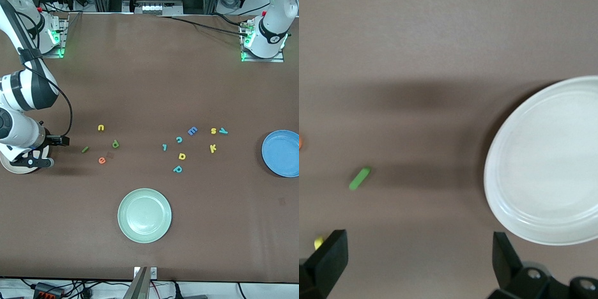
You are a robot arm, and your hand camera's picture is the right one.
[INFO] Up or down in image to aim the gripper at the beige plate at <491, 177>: up
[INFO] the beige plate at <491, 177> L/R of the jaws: right
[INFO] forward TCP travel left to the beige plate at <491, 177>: 10.9 cm
